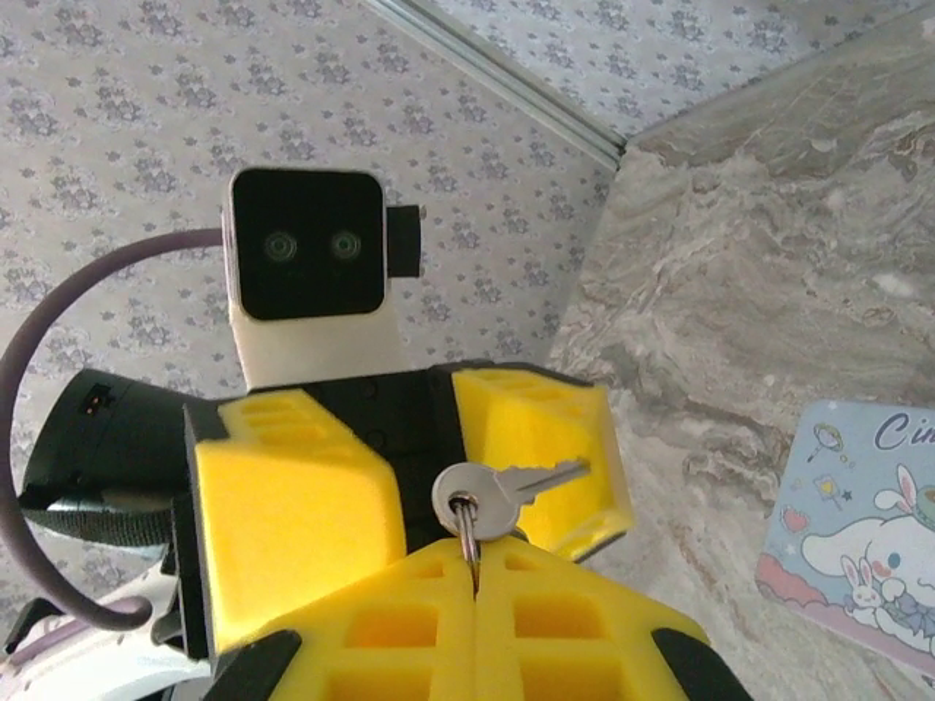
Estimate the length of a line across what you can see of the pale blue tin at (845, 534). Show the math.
True size ≈ 13.0 cm
Endpoints: (845, 402), (845, 634)
Size in pixels = 634 − 402 = 232 px
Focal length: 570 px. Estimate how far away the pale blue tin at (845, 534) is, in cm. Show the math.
Depth = focal length × true size / size in pixels = 570 × 13.0 / 232 = 31.9 cm
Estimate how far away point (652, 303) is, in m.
0.657
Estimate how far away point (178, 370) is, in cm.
68.4
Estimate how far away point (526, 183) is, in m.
0.852
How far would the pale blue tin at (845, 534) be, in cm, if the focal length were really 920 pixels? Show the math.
Depth = focal length × true size / size in pixels = 920 × 13.0 / 232 = 51.6 cm
